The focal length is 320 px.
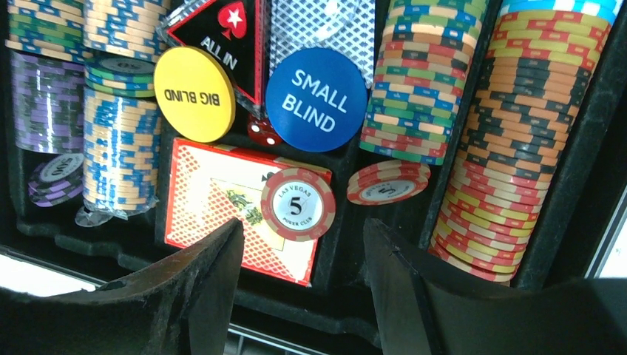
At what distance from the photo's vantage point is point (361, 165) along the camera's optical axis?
0.529 ft

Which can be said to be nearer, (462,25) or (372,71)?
(462,25)

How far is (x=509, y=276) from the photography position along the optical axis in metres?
0.14

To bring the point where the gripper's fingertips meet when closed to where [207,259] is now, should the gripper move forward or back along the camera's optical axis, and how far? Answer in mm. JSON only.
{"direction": "back", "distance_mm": 53}

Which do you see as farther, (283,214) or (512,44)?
(283,214)

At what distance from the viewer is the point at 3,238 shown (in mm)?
192

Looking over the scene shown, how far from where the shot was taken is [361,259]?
0.19 metres

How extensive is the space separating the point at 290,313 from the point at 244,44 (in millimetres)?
136

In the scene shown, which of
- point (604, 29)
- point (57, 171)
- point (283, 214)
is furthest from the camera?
point (57, 171)

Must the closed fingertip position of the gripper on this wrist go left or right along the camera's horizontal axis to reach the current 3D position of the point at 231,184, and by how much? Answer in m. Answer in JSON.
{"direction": "left", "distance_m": 0.041}

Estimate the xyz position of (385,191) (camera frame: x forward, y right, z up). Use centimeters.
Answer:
(15.9, 3.6, -0.6)

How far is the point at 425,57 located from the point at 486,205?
0.07m

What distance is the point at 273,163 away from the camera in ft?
0.55

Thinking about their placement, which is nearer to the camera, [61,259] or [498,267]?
[498,267]

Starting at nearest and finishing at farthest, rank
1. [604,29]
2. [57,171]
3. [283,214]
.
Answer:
[604,29], [283,214], [57,171]

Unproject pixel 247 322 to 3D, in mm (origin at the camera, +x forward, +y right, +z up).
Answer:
(168, -35, -75)

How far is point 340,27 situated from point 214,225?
4.83 inches

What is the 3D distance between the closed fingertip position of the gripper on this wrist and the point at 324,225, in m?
0.02

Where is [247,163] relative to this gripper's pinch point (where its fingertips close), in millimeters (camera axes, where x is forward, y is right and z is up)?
(20, -31, 29)

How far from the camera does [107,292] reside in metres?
0.07

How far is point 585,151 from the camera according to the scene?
130mm

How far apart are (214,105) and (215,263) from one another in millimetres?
85

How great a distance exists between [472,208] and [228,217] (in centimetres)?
12.3

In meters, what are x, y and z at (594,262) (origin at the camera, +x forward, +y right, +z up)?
(0.124, 0.111, -0.033)

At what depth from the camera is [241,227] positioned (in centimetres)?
14.2

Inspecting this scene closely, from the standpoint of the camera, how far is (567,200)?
0.14 metres

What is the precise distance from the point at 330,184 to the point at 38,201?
0.17 meters
